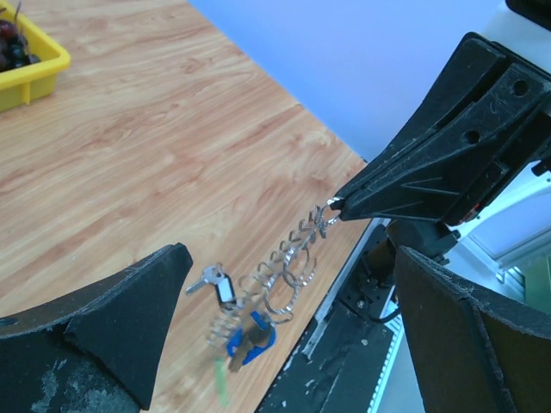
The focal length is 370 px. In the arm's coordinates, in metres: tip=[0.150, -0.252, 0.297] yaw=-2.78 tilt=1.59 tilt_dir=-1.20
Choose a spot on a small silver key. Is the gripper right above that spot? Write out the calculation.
Small silver key: at (213, 275)
Where the gripper would land: (144, 406)
Gap right in the picture ~ 0.046 m
Gap up in the picture ~ 0.152 m
Picture right, in the arm's axes = (cos(yaw), sin(yaw)) = (cos(-2.78), sin(-2.78)) = (-0.935, -0.354)
Picture up, in the arm's axes = (-sin(yaw), cos(yaw)) = (0.354, -0.935)
Move = gap right * picture right + gap up * picture up = 0.046 * (-0.935, -0.354) + 0.152 * (0.354, -0.935) = (0.011, -0.158) m
Target = tip + move = (0.150, -0.252) + (0.011, -0.158) = (0.161, -0.410) m
Distance to move = sqrt(0.011**2 + (-0.158)**2) = 0.158 m
Lined up (within 0.02 m)? 0.158 >= 0.02, so no
